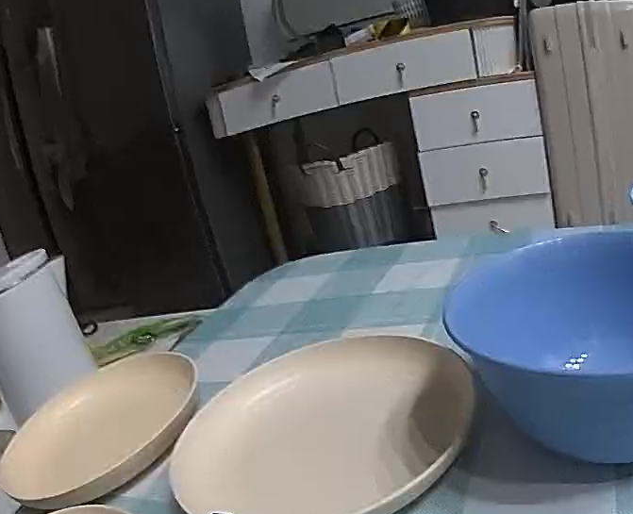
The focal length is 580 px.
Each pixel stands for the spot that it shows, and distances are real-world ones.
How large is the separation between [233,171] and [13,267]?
55.72 inches

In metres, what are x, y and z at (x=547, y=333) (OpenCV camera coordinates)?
(0.138, 0.045, 0.324)

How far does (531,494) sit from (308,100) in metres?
1.528

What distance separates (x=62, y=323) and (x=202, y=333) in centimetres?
22.2

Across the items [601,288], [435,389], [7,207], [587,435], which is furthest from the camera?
[7,207]

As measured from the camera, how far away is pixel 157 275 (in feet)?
6.961

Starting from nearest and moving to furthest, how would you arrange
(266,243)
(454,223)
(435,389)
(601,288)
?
(601,288) → (435,389) → (454,223) → (266,243)

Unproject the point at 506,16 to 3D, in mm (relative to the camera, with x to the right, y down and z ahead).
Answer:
(457, -664, 1410)

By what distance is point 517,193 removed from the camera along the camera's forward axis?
150.8 centimetres

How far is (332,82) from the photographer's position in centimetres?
161.2

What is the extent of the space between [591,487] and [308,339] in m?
0.310

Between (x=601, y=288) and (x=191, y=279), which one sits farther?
(x=191, y=279)

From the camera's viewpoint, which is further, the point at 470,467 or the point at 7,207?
the point at 7,207

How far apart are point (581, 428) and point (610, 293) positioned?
128 mm

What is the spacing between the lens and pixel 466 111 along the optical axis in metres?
1.498

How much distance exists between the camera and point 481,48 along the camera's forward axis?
1.435 meters

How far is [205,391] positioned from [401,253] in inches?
11.48

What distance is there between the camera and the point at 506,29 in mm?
1413

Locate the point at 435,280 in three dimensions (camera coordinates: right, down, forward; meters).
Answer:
(0.117, 0.023, 0.564)

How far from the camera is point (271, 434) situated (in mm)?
380

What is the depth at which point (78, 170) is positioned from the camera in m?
2.142

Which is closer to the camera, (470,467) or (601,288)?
(470,467)

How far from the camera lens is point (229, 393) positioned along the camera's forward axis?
409mm
